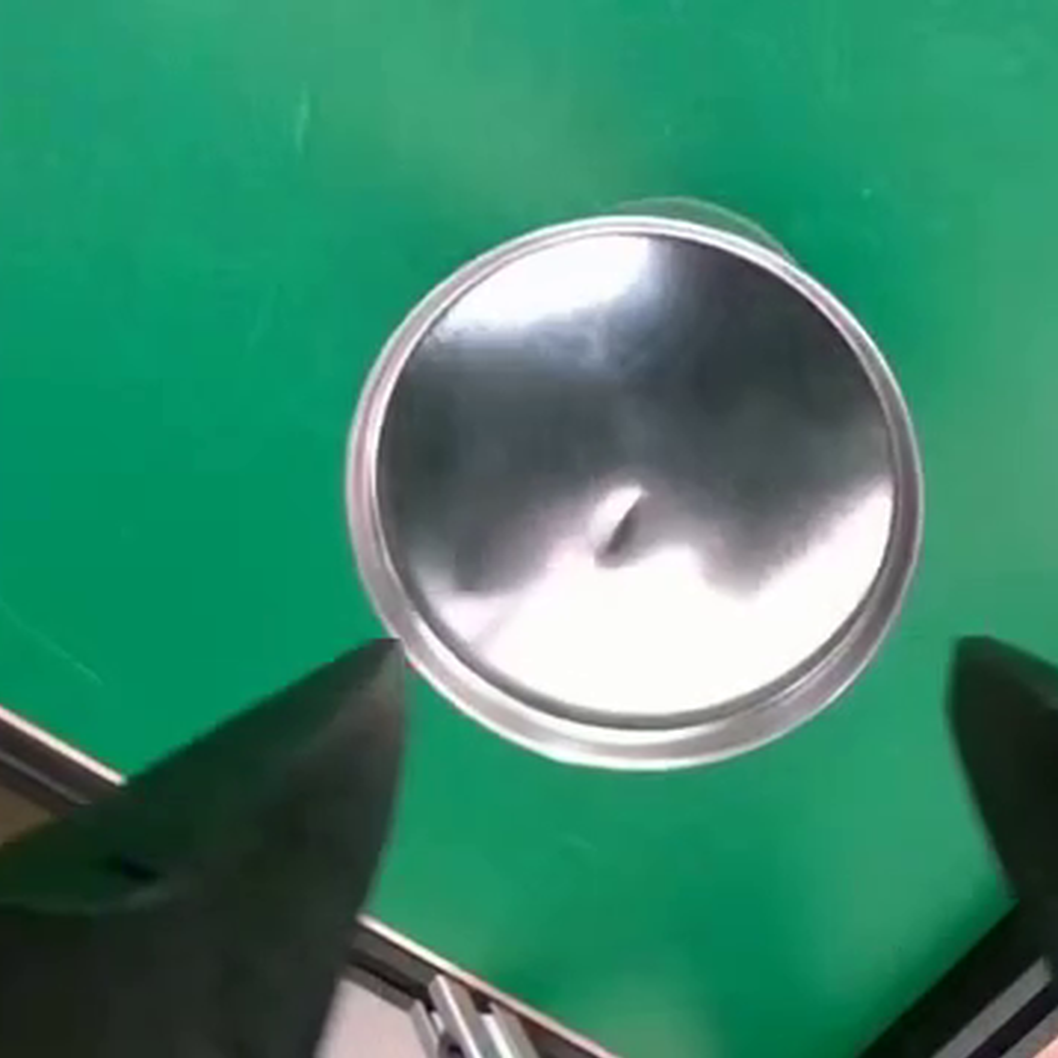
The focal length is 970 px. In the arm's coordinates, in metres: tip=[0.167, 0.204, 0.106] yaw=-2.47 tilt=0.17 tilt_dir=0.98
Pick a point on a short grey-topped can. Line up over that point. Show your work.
Short grey-topped can: at (633, 459)
Going straight down, the gripper lands at: (715, 624)
Error right in the image ~ -0.012 m
Error up in the image ~ 0.021 m
Image right, in the arm's axes = (cos(yaw), sin(yaw)) = (cos(-2.47), sin(-2.47)) = (-0.783, -0.622)
Image up, in the arm's axes = (-sin(yaw), cos(yaw)) = (0.622, -0.783)
Move = error right * image right + error up * image up = -0.012 * (-0.783, -0.622) + 0.021 * (0.622, -0.783) = (0.022, -0.009) m
New position = tip + move = (0.167, 0.204) + (0.022, -0.009) = (0.189, 0.195) m
Distance to move = sqrt(0.022**2 + (-0.009)**2) = 0.024 m
Already lined up (within 0.02 m)? 0.024 >= 0.02, so no
